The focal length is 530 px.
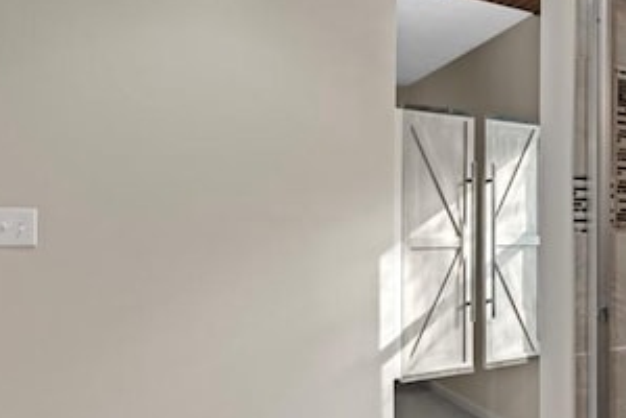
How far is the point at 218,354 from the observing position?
223cm

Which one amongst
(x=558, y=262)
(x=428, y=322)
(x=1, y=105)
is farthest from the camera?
(x=428, y=322)

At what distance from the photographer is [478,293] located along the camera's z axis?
2.80 meters

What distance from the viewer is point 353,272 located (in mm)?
2381

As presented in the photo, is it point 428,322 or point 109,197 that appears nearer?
point 109,197

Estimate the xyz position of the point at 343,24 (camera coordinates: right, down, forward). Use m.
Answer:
(0.16, -0.80, 2.42)

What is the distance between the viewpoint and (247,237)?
2.29m

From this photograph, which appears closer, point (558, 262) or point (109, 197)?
point (558, 262)

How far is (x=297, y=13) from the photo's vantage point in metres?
2.38

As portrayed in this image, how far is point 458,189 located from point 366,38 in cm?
89

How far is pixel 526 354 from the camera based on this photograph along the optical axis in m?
2.82

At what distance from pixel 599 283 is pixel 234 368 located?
1477 millimetres

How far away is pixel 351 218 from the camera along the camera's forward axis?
7.85ft

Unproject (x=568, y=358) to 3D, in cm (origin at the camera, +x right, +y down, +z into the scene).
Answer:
(68, 40, 129)

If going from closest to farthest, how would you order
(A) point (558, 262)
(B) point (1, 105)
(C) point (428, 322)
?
(A) point (558, 262) → (B) point (1, 105) → (C) point (428, 322)

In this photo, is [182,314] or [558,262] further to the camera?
[182,314]

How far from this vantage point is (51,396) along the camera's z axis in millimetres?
2097

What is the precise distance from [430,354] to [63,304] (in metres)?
1.57

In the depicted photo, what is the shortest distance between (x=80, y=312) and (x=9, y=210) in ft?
1.32

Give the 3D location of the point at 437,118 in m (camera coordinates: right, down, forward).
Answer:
(0.67, -0.47, 2.74)

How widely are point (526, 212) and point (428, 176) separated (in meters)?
0.68

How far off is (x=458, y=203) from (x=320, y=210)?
821mm

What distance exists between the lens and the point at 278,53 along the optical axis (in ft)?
7.69
